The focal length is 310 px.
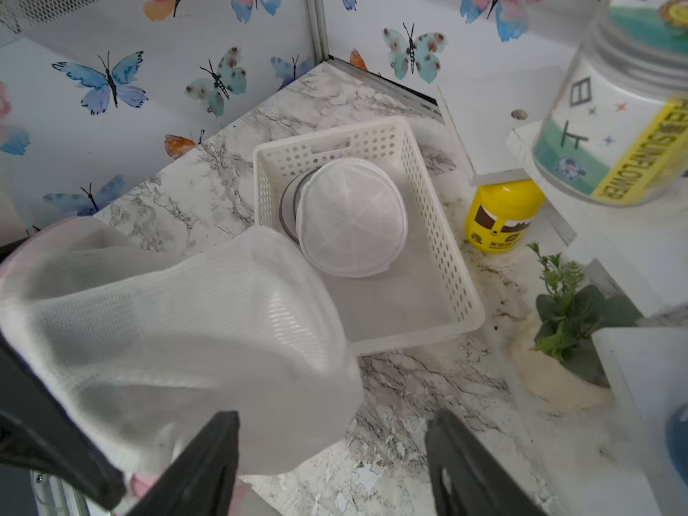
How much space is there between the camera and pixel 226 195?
1.857 feet

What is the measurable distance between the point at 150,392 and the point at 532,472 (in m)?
0.386

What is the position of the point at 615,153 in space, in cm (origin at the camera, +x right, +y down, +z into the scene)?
(15.4, -5.6, 18.6)

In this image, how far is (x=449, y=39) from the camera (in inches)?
22.25

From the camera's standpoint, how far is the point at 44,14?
33.0cm

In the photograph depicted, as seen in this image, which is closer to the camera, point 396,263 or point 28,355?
point 28,355

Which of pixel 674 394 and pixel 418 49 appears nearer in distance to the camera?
pixel 674 394

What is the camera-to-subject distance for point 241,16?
0.632 meters

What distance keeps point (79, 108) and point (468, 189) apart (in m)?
0.694

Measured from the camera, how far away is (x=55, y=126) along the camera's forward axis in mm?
518

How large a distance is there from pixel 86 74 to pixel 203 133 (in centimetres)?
23.4

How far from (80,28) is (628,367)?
0.798m

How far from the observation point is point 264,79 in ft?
2.436

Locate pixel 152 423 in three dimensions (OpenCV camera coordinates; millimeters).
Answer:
(-63, 50, 98)

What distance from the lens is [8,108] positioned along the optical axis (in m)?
0.467

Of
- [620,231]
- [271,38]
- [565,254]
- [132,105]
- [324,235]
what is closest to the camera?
[620,231]

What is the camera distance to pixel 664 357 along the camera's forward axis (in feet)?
0.756

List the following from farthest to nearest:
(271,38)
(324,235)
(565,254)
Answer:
(271,38) > (324,235) > (565,254)

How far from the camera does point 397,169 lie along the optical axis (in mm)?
549

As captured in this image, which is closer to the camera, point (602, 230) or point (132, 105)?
point (602, 230)

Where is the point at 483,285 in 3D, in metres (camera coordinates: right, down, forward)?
(0.184, 0.034, 0.426)

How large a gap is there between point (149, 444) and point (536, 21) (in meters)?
0.622

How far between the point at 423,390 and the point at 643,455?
0.197 meters
